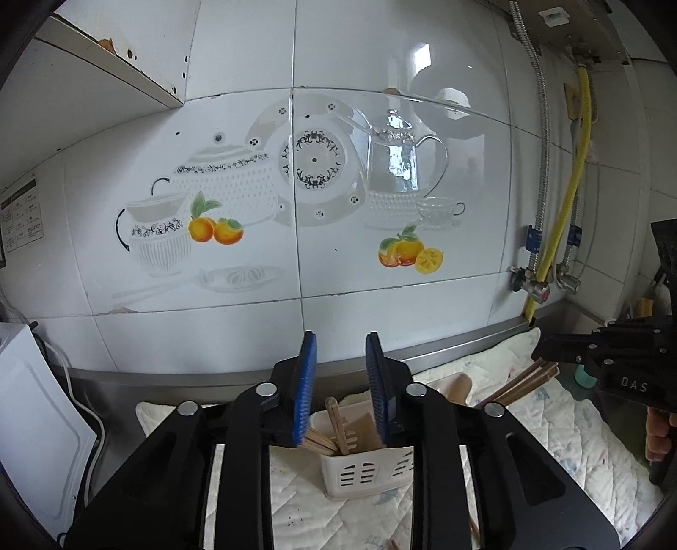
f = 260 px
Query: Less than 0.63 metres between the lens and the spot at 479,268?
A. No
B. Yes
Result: B
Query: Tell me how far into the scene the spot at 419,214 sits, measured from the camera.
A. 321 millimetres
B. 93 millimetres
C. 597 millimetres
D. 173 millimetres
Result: A
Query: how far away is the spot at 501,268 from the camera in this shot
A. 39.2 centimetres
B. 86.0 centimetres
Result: A
